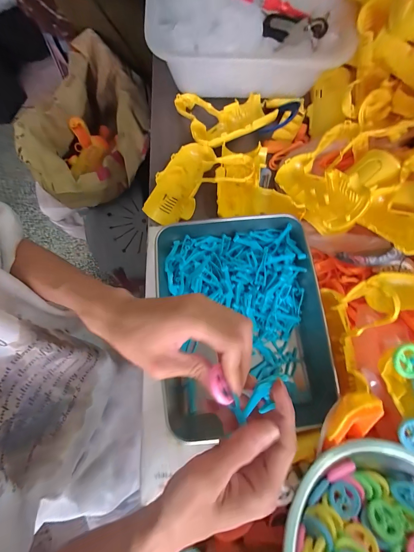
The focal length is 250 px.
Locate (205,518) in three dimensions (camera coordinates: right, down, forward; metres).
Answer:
(-0.001, 0.166, 0.170)

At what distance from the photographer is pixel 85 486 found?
0.353 meters

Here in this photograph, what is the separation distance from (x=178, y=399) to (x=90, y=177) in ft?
1.818

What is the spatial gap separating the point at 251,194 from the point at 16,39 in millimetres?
1406

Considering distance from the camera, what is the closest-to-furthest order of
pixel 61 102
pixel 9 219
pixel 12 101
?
pixel 9 219, pixel 61 102, pixel 12 101

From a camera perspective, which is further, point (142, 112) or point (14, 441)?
point (142, 112)

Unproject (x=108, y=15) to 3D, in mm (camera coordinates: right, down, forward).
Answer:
(-246, -652, 624)

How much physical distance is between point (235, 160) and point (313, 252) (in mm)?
174

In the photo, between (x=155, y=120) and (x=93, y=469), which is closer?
(x=93, y=469)

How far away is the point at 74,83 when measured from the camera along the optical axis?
27.32 inches

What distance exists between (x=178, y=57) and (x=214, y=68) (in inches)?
2.01

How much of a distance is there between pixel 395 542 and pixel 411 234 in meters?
0.306

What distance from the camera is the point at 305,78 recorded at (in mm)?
381

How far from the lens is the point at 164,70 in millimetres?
391

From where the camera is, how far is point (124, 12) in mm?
615

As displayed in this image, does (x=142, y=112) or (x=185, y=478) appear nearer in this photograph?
(x=185, y=478)

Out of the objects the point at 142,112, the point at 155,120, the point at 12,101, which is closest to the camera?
the point at 155,120

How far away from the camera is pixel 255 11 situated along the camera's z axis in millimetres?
344

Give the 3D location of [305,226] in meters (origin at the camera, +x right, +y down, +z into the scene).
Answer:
(0.139, -0.071, 0.353)

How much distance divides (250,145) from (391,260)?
272mm

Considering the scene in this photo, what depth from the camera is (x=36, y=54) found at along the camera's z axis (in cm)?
110.0

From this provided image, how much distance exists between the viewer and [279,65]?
1.149 feet

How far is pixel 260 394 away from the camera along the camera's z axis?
0.657 feet
